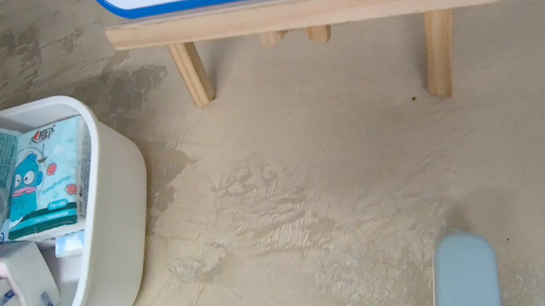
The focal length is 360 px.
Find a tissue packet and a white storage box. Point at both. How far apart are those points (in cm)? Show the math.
Tissue packet: pixel (47, 204), depth ≈ 23.9 cm
White storage box: pixel (97, 278), depth ≈ 21.8 cm
Gap across the image ≈ 6.0 cm
Depth gap = 23.9 - 21.8 = 2.1 cm
Straight-line distance = √(gap across the image² + depth gap²) = √(6.0² + 2.1²) = 6.4 cm
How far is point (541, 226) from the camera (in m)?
0.203
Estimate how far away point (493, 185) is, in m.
0.216
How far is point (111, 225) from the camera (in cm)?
23.5
